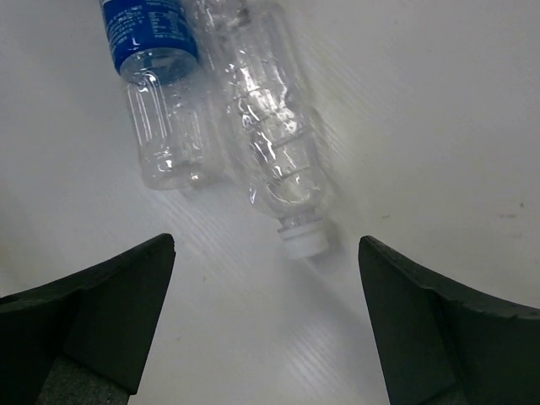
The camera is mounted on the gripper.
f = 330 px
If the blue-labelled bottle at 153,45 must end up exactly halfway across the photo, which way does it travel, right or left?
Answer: Right
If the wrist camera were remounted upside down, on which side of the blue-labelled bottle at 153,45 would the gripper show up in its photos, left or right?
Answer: Left
